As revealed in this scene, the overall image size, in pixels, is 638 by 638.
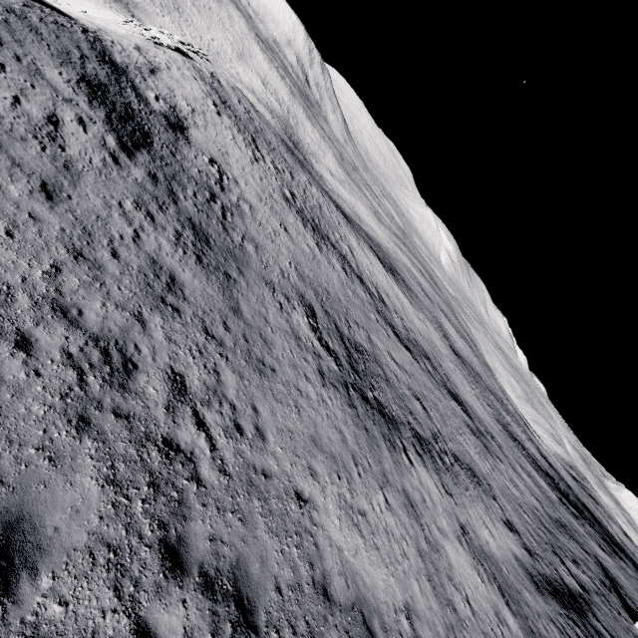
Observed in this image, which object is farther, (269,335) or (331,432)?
(269,335)

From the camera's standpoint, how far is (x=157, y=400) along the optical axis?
7.86 meters

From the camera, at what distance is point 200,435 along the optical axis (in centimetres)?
813

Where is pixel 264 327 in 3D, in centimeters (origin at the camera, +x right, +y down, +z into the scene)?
(-234, 36, 1371)

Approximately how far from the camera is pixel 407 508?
42.6 ft

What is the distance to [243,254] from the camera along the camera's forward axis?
16203mm

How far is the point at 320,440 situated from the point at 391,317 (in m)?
22.8

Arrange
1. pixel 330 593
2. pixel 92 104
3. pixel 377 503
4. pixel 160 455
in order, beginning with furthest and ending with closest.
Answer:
pixel 92 104 > pixel 377 503 > pixel 330 593 > pixel 160 455

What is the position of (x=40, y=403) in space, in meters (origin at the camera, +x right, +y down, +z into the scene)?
(-5.25, 1.59, 6.01)

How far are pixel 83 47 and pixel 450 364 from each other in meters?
44.4

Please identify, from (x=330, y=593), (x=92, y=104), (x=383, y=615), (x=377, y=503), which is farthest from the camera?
(x=92, y=104)

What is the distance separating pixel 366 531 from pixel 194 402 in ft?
23.0

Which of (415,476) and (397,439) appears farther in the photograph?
(397,439)

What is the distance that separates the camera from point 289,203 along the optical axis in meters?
27.7

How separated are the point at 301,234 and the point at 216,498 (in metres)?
21.1

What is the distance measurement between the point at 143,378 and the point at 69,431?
6.65 ft

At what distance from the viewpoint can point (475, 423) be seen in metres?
32.3

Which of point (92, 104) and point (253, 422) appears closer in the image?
point (253, 422)

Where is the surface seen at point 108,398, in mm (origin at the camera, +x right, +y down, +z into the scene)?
(-4639, 1744, 7020)

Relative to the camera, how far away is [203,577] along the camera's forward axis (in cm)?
619

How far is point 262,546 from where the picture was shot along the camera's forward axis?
7480 millimetres

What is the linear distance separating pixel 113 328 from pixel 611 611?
37.1m

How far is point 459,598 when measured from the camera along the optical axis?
39.4ft
